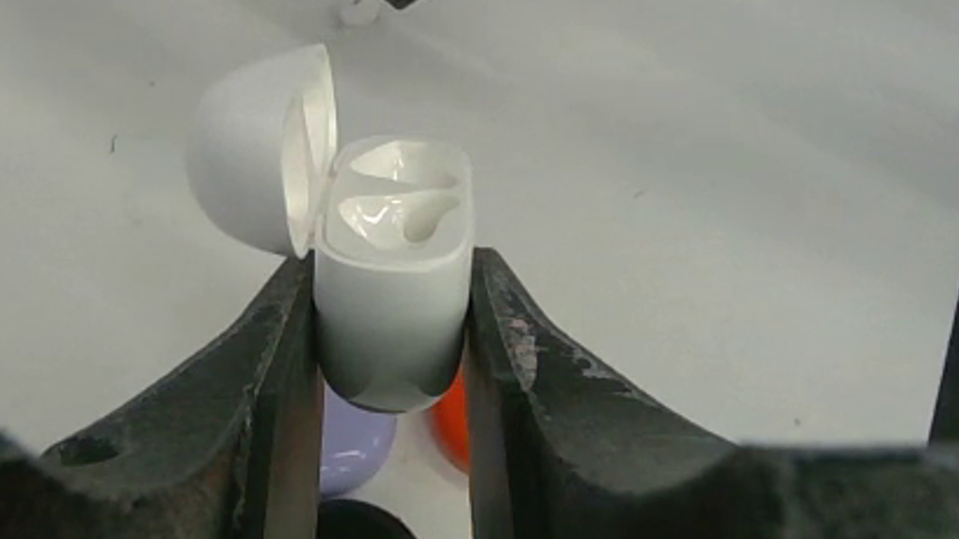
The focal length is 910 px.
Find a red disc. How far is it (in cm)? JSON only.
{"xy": [449, 432], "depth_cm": 27.7}
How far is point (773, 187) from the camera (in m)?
0.390
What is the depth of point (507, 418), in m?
0.087
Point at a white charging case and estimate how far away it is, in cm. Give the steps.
Position in the image: (381, 208)
Endpoints: (249, 65), (459, 354)
Size in the image = sqrt((459 - 249)**2 + (354 - 65)**2) = 357 px
Physical size ~ 4.7 cm
Depth = focal length * physical size / size in the image = 910 * 4.7 / 357 = 12.0 cm
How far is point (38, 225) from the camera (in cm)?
31.4
